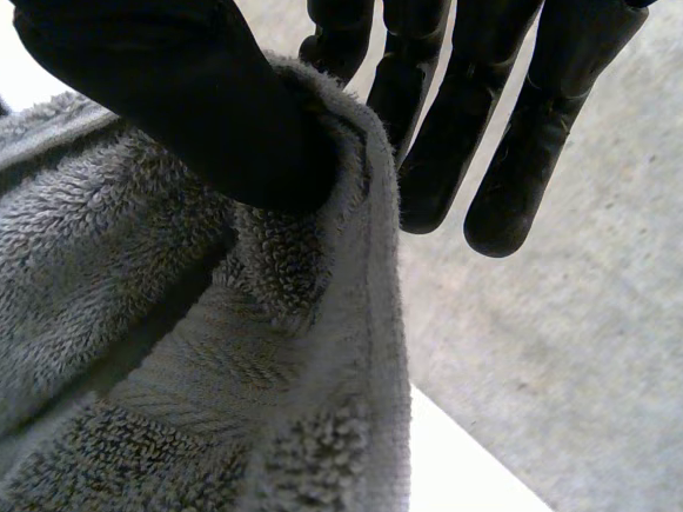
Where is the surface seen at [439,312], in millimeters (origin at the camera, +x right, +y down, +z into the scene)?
(144, 83, 683)

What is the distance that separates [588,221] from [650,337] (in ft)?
0.549

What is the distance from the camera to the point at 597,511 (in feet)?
2.046

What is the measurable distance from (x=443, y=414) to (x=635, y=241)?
35.2 cm

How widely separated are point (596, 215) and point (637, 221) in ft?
0.161

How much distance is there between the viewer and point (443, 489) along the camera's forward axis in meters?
0.532

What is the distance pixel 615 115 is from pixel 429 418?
476 millimetres

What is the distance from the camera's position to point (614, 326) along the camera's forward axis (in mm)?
604

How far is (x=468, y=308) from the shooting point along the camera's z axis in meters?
0.668

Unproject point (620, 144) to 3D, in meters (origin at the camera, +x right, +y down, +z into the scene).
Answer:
(0.364, -0.146, 0.590)

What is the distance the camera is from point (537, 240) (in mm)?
631

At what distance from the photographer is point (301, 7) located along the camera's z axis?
0.736 m

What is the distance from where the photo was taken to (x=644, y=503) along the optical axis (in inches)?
23.73

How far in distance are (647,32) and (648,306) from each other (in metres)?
0.351

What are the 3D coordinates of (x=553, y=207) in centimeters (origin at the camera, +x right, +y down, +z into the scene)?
(28.8, -6.6, 62.2)

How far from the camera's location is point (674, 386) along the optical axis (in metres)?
0.583

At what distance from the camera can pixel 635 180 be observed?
1.924 feet

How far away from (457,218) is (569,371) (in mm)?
258
